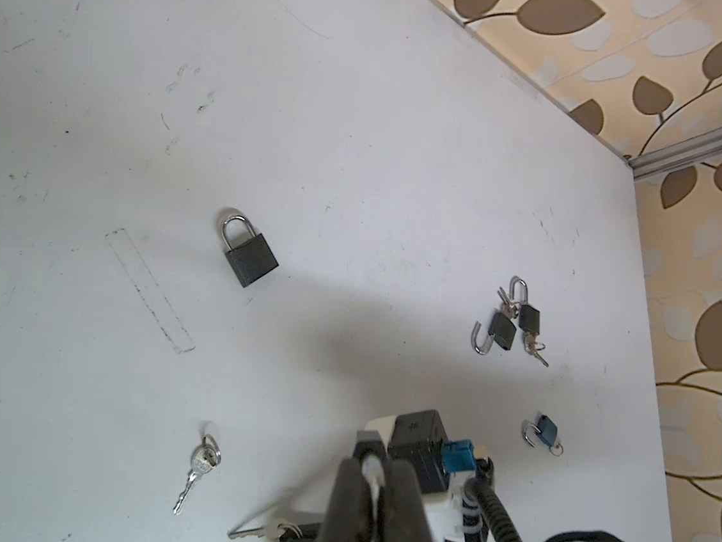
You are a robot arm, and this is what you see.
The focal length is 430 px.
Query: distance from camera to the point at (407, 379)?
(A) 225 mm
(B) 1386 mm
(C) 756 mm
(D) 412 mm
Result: D
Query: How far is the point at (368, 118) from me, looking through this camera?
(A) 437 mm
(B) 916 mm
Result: A
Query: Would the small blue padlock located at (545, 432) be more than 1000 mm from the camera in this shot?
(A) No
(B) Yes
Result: A
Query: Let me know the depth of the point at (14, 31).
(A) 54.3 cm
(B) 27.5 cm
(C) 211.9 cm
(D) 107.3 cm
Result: B
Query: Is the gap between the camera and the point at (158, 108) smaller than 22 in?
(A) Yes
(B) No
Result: A
